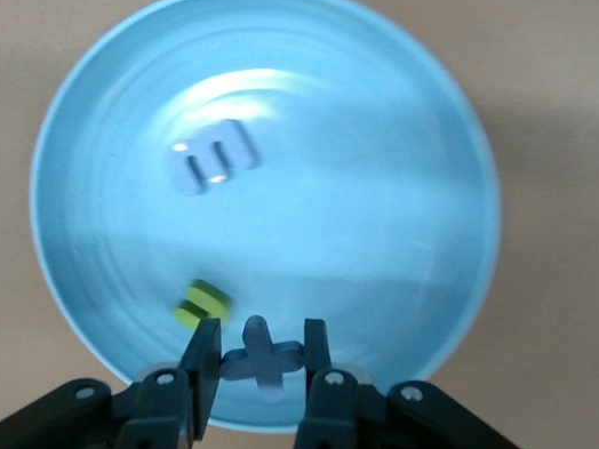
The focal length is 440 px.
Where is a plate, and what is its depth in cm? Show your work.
Location: (376, 201)
Edges: (31, 175), (497, 193)
Size in the image = √((497 - 31)² + (193 - 175)²) = 466 px
Real size ≈ 19.5 cm
Depth = focal length × real size / size in the image = 440 × 19.5 / 466 = 18.4 cm
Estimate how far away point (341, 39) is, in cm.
18.0
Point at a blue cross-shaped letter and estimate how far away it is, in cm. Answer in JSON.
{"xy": [258, 361], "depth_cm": 14.1}
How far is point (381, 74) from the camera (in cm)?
18.3
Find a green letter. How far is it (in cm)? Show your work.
Location: (201, 304)
Edges: (192, 329), (216, 288)
Size in the image = √((216 - 192)² + (329 - 288)²) = 48 px
Real size ≈ 2.5 cm
Depth = focal length × real size / size in the image = 440 × 2.5 / 48 = 22.9 cm
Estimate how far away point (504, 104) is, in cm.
19.3
